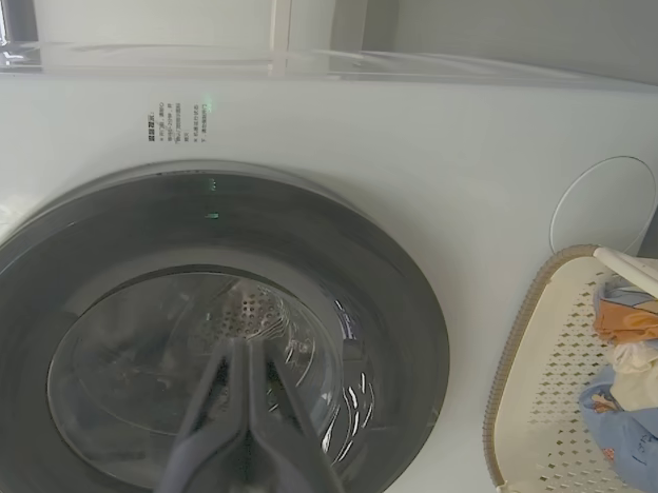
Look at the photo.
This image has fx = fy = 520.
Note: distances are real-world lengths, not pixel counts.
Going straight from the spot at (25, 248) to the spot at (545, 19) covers 26.6 in.
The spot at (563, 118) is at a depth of 18.6 in.
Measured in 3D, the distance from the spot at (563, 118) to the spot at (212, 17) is 34.5 in.
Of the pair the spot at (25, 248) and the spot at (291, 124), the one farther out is the spot at (291, 124).
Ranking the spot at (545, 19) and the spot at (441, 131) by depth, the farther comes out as the spot at (545, 19).
